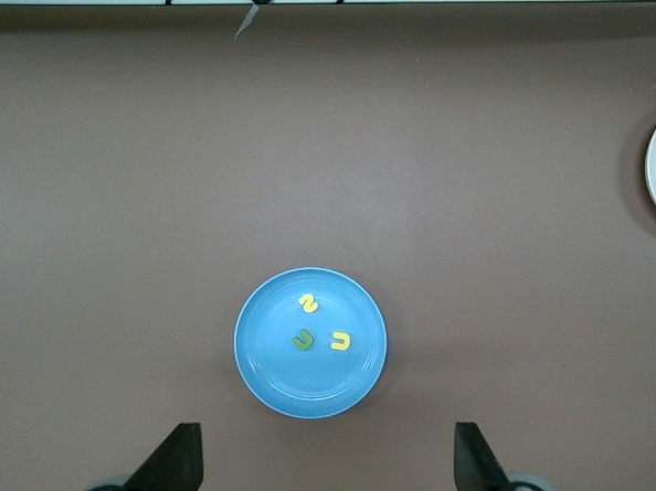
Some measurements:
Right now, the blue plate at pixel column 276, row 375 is 43 cm from the gripper tips.
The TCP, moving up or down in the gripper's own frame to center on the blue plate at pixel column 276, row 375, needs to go 11 cm down.
